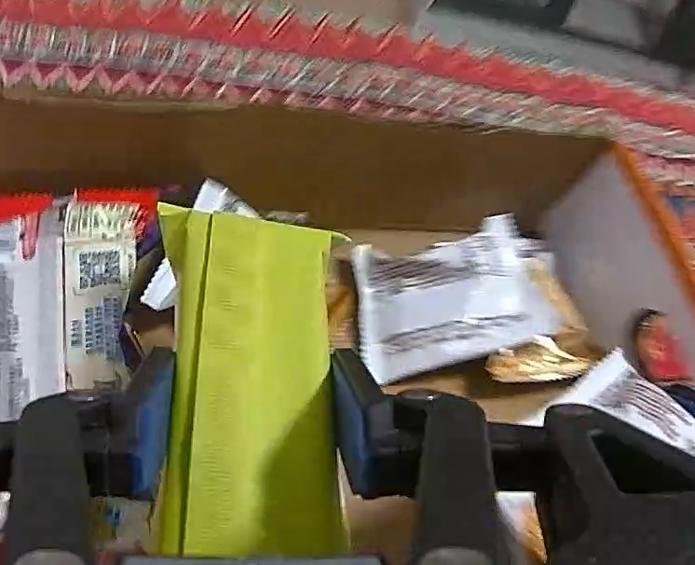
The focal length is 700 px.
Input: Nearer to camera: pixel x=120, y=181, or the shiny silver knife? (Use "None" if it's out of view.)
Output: None
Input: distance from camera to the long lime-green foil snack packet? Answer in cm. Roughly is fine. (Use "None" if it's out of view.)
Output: 13 cm from the camera.
